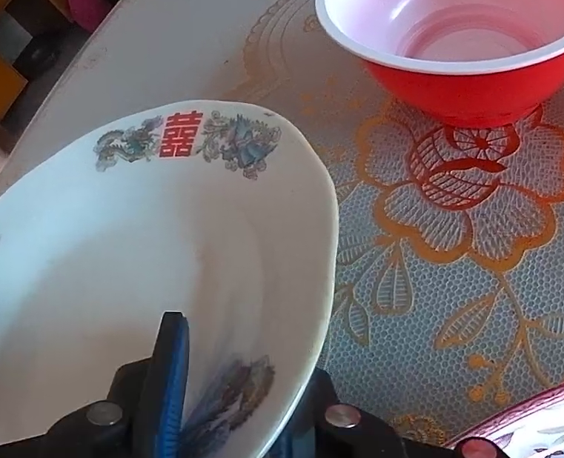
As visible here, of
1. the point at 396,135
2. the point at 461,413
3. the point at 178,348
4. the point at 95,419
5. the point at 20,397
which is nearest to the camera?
the point at 95,419

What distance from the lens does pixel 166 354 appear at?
3.86 inches

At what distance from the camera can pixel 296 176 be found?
127mm

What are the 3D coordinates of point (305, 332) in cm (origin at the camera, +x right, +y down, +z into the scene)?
(0.5, 2.2, 9.3)

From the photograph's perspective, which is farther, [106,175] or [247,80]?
[247,80]

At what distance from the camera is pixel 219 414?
0.329 ft

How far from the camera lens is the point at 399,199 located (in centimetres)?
16.7

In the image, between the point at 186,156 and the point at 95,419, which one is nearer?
the point at 95,419

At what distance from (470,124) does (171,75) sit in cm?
19.6

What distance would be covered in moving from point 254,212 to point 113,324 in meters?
0.07

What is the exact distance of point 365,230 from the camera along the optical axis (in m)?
0.17

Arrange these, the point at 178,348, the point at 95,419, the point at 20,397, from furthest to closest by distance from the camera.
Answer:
the point at 20,397 → the point at 178,348 → the point at 95,419

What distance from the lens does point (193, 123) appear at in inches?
6.56

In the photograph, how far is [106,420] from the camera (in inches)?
2.98

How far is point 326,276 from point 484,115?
0.09 meters

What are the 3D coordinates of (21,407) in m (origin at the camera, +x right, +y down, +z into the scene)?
(-0.097, 0.071, 0.145)

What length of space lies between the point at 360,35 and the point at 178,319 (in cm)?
12.4

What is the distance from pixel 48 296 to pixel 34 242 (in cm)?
2.9

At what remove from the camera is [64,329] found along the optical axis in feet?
0.53

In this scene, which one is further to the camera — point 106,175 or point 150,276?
point 106,175

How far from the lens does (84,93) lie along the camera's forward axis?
320mm

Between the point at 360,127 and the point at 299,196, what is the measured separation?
82mm

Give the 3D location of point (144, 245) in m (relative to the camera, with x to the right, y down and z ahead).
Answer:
(-0.051, 0.007, 0.165)
